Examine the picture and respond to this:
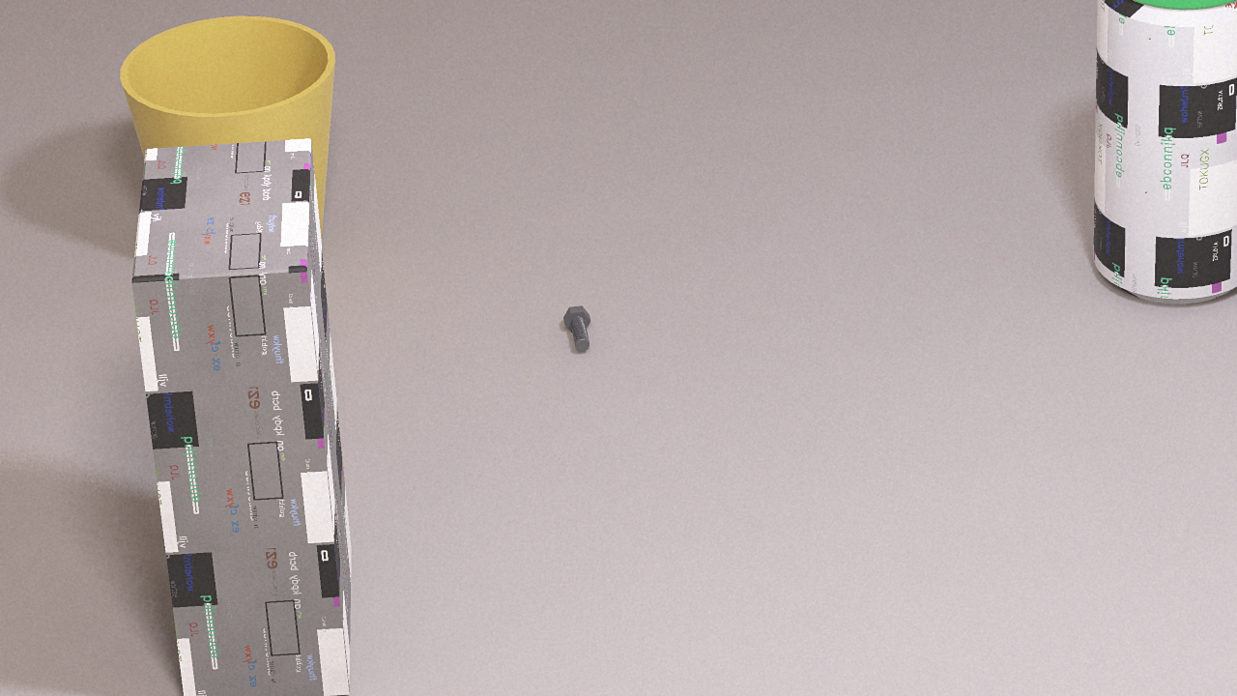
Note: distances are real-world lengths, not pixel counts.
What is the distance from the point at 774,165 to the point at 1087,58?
0.168 metres

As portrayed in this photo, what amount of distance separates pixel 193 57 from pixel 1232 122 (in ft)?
1.434

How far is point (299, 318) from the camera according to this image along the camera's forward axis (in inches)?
55.10

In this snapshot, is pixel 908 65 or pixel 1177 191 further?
pixel 908 65

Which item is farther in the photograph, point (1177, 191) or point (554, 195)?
point (554, 195)

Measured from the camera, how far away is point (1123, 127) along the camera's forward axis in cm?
164.8

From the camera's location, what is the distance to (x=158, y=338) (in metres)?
1.401

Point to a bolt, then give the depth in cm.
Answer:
[578, 326], 167.8 cm

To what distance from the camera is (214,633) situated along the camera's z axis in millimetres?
1466

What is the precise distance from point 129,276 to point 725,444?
288mm

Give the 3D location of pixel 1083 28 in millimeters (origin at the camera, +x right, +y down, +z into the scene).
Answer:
(212, -146, 1894)

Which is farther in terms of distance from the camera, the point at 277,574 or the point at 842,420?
the point at 842,420

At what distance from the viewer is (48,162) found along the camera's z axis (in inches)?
72.09

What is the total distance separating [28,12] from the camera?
6.424 ft

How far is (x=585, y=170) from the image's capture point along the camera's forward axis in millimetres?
1802

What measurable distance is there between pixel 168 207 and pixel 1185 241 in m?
0.447

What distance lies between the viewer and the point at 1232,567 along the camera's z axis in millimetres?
1525

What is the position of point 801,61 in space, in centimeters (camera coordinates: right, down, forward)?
(8.3, -13.0, 187.9)
